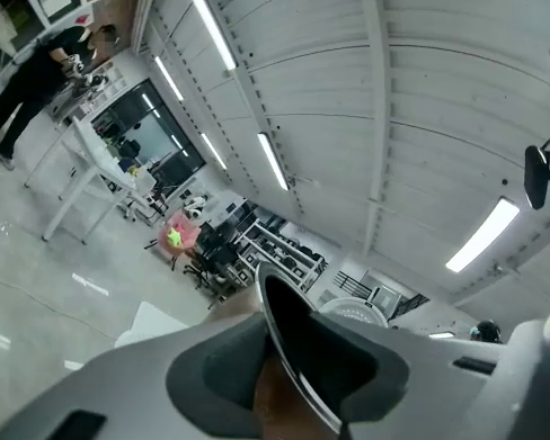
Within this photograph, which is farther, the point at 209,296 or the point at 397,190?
the point at 209,296

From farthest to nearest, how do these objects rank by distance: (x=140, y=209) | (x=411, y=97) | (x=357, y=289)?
(x=357, y=289)
(x=140, y=209)
(x=411, y=97)

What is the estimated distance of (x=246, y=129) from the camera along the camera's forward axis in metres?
3.277

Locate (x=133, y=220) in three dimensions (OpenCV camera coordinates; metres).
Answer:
(-2.843, -0.036, 2.889)

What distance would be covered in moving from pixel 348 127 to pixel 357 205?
1327 millimetres

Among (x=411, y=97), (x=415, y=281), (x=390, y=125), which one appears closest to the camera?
(x=411, y=97)

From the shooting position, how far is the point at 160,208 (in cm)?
378.2

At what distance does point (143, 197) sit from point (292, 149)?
122.42 inches

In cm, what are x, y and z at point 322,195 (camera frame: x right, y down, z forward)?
(92.0, -48.6, 318.6)

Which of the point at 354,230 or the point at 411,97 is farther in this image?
the point at 354,230

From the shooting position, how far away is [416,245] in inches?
86.86

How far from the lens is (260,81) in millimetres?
2068

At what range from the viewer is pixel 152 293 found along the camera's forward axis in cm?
166.7

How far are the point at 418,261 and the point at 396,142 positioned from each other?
87.28 inches

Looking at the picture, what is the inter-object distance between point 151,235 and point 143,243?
68.3cm

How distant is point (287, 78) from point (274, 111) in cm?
63.8

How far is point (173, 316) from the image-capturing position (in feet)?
5.263

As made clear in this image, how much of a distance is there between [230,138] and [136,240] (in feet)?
10.055

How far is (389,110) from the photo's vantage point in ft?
4.082

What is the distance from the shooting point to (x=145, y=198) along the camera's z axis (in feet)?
10.651

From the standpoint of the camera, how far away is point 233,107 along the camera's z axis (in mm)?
2948

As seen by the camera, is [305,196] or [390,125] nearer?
[390,125]

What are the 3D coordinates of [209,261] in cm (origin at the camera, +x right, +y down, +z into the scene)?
(-136.5, 84.9, 332.6)
